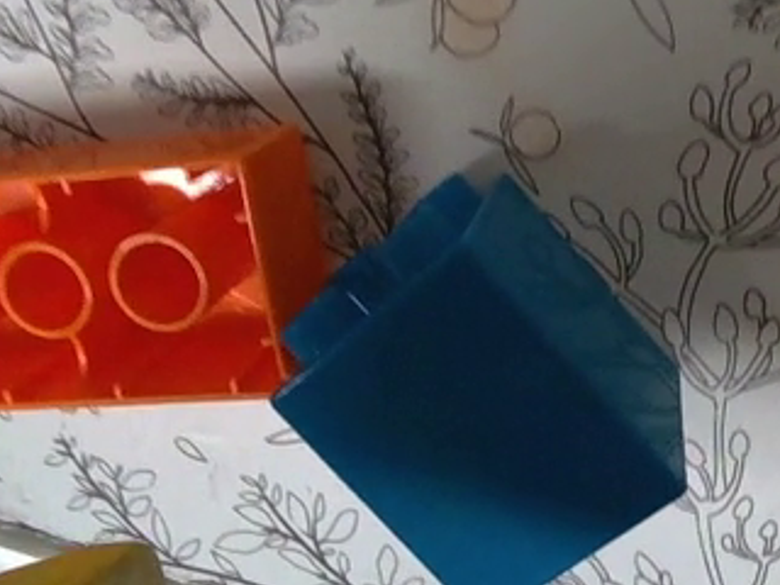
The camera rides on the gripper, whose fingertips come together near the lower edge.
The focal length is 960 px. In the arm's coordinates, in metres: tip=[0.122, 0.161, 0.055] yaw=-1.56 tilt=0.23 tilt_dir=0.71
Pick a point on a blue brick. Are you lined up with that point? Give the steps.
Blue brick: at (478, 391)
Going straight down, the gripper lands at: (551, 496)
Error right in the picture ≈ -0.008 m
Error up in the picture ≈ 0.013 m
Picture right, in the arm's axes = (cos(yaw), sin(yaw)) = (cos(-1.56), sin(-1.56)) = (0.011, -1.000)
Picture up, in the arm's axes = (-sin(yaw), cos(yaw)) = (1.000, 0.011)
Move = error right × picture right + error up × picture up = -0.008 × (0.011, -1.000) + 0.013 × (1.000, 0.011) = (0.013, 0.008) m
New position = tip + move = (0.122, 0.161) + (0.013, 0.008) = (0.135, 0.169) m
Distance to move = √(0.013² + 0.008²) = 0.015 m
Lined up (within 0.02 m)? 0.015 < 0.02, so yes
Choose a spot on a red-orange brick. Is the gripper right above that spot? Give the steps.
Red-orange brick: at (52, 298)
Going straight down, the gripper lands at: (551, 496)
Error right in the picture ≈ -0.068 m
Error up in the picture ≈ 0.017 m
Picture right, in the arm's axes = (cos(yaw), sin(yaw)) = (cos(-1.56), sin(-1.56)) = (0.011, -1.000)
Picture up, in the arm's axes = (-sin(yaw), cos(yaw)) = (1.000, 0.011)
Move = error right × picture right + error up × picture up = -0.068 × (0.011, -1.000) + 0.017 × (1.000, 0.011) = (0.016, 0.068) m
New position = tip + move = (0.122, 0.161) + (0.016, 0.068) = (0.138, 0.229) m
Distance to move = √(0.016² + 0.068²) = 0.070 m
Lined up (within 0.02 m)? 0.070 ≥ 0.02, so no
